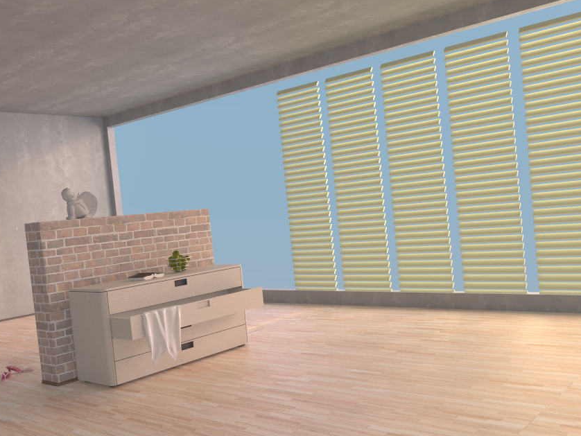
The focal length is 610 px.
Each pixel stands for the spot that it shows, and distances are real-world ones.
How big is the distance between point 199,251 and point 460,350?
7.13ft

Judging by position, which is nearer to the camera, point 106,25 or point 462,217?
point 106,25

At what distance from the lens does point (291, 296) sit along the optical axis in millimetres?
6470

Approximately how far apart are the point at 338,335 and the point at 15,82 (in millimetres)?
4049

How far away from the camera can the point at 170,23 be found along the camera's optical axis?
4723 mm

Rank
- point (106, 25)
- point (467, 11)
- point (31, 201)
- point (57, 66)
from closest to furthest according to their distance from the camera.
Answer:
1. point (106, 25)
2. point (467, 11)
3. point (57, 66)
4. point (31, 201)

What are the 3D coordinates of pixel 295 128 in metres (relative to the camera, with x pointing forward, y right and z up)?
(6.31, 0.05, 0.91)

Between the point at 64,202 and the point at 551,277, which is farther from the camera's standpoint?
the point at 64,202

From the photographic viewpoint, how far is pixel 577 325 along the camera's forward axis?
4170 mm

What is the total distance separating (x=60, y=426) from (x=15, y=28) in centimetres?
292

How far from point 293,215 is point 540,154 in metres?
2.60

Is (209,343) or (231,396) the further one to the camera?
(209,343)

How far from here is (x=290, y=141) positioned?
6.37 m

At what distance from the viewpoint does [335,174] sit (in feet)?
19.7

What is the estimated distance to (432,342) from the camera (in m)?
4.12

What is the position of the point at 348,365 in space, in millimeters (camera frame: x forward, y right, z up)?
(3732, 355, -905)

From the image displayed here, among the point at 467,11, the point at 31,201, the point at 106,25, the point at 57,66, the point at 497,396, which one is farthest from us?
the point at 31,201

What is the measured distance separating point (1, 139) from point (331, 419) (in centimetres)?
619

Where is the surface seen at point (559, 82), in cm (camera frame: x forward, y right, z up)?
(457, 202, 101)

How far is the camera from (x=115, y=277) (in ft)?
14.2

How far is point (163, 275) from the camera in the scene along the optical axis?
4299 millimetres

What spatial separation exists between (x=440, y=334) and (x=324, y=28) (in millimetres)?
2691

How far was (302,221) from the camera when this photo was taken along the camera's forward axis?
6347 mm
